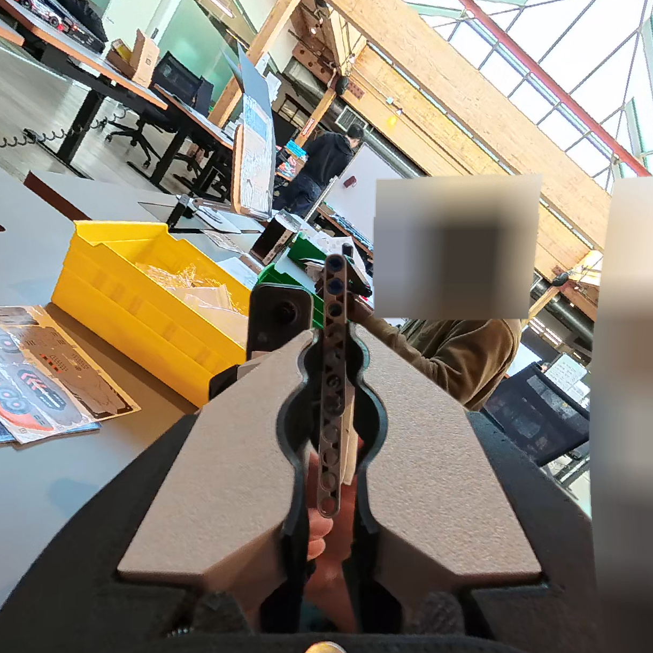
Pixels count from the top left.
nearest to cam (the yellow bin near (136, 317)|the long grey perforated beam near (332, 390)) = long grey perforated beam
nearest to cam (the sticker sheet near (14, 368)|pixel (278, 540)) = pixel (278, 540)
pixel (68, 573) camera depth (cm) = 6
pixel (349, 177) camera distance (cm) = 391
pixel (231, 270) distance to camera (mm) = 1078
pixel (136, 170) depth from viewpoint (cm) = 433
